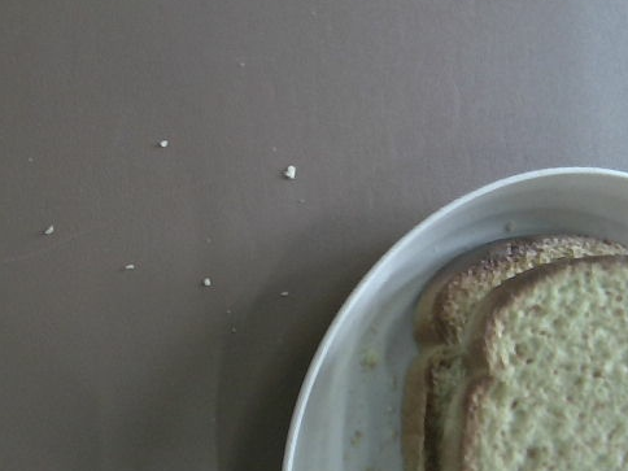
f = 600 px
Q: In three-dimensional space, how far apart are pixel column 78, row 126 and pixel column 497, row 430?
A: 14.4 centimeters
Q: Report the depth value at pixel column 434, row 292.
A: 18.7 centimeters
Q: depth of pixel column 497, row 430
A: 16.2 centimeters
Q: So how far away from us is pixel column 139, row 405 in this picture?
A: 17.5 centimeters
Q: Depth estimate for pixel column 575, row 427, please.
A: 16.4 centimeters
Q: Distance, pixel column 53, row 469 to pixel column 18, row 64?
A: 11.5 centimeters
